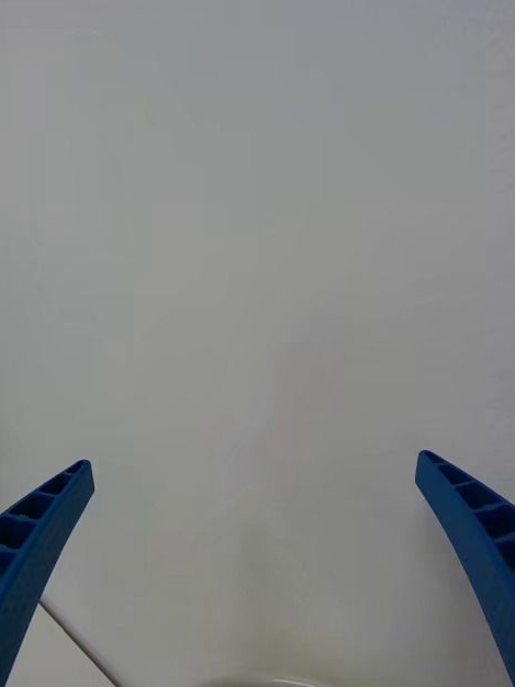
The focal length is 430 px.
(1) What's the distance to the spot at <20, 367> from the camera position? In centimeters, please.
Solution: about 39.8 cm
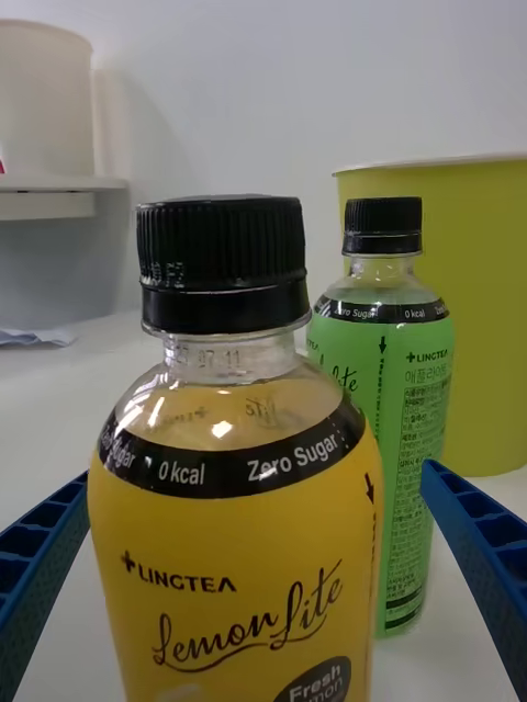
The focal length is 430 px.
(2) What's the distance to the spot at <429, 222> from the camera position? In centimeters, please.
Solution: about 27.4 cm
